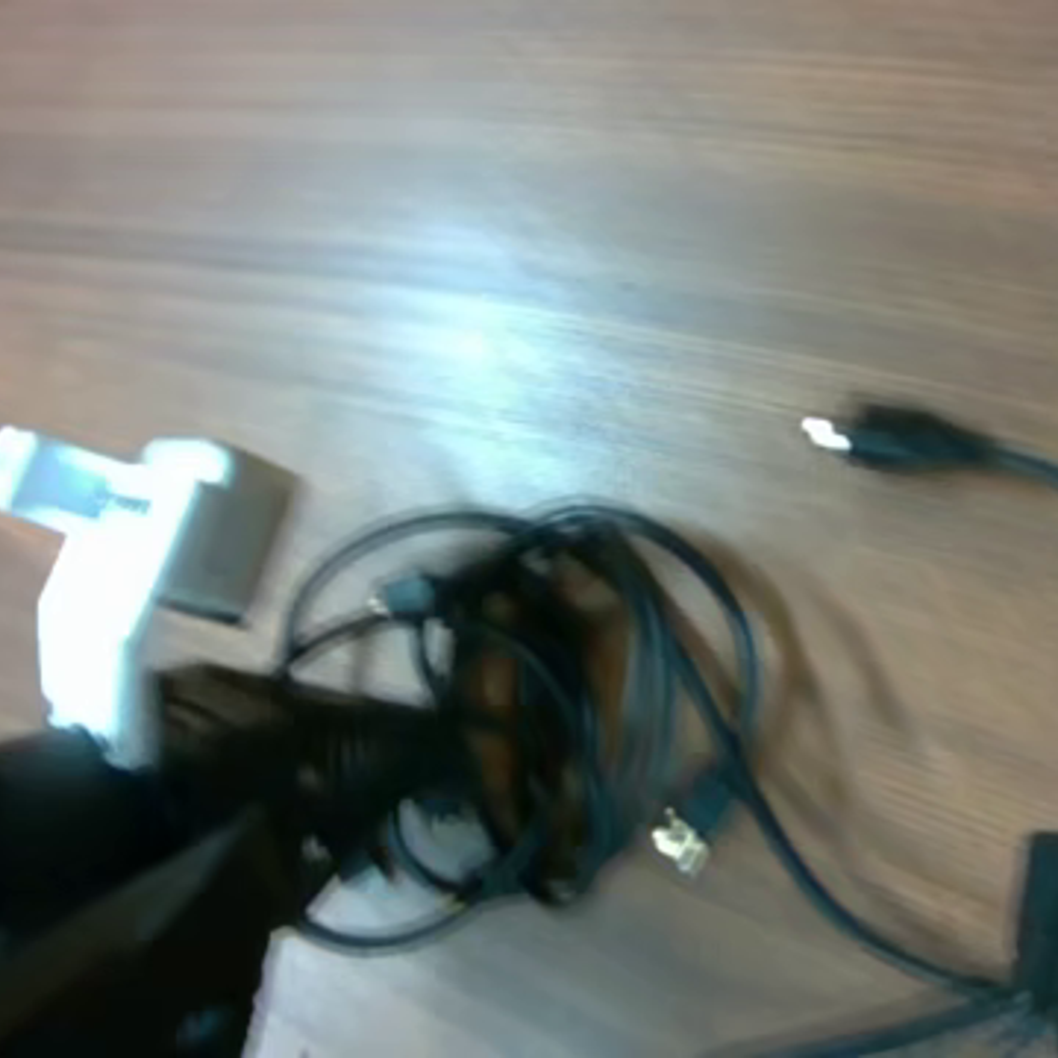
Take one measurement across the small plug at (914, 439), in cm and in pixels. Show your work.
Real size ~ 5.2 cm
Edges: (809, 439), (988, 439)
Size in the image = 988 - 809 = 179 px
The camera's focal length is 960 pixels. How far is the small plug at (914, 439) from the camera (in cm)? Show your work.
Distance from the camera = focal length * real size / size in the image = 960 * 5.2 / 179 = 27.9 cm
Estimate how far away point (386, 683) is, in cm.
34.0
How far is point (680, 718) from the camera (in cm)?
29.8
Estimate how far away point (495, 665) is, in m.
0.314
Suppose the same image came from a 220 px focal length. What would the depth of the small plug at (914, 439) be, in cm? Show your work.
Distance from the camera = focal length * real size / size in the image = 220 * 5.2 / 179 = 6.4 cm
